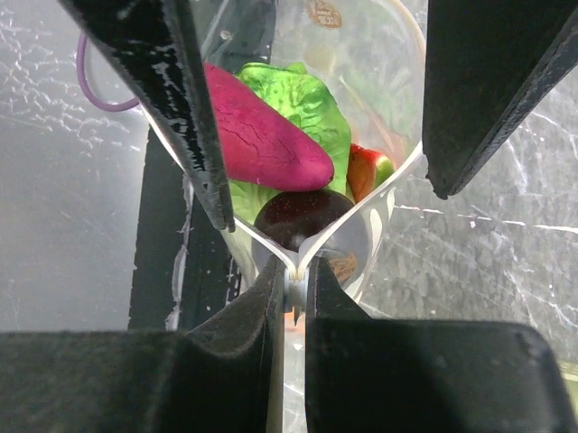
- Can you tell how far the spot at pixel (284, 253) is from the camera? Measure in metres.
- 0.135 metres
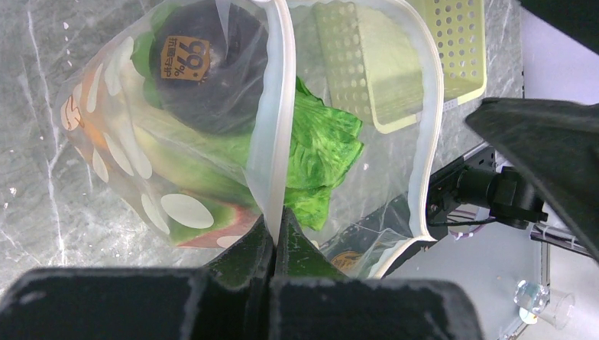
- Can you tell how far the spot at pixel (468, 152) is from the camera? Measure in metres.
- 0.599 metres
